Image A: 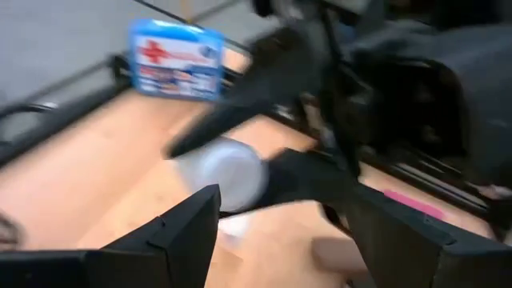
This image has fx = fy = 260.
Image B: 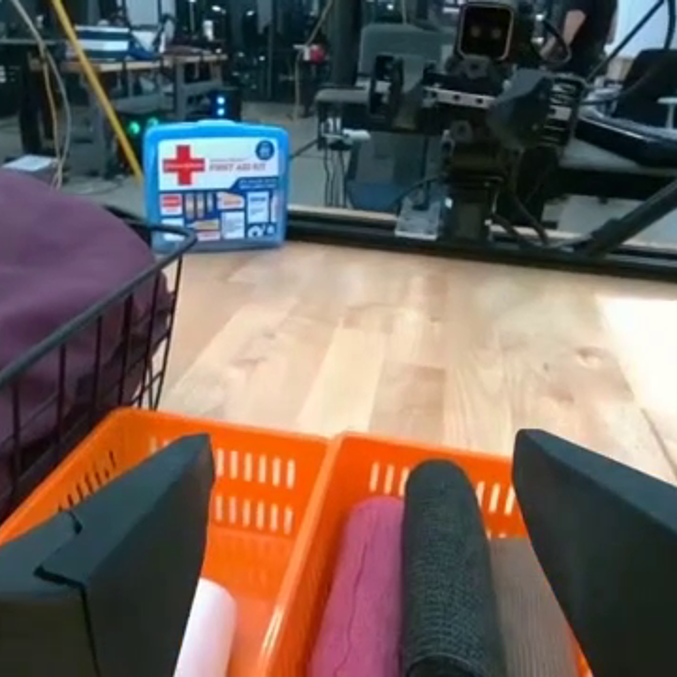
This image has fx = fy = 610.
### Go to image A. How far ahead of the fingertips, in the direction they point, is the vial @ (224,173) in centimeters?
1.1 centimetres

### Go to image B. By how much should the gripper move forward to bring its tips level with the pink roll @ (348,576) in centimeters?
9.6 centimetres

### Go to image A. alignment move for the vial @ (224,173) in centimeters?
2.6 centimetres left / 0.3 centimetres up

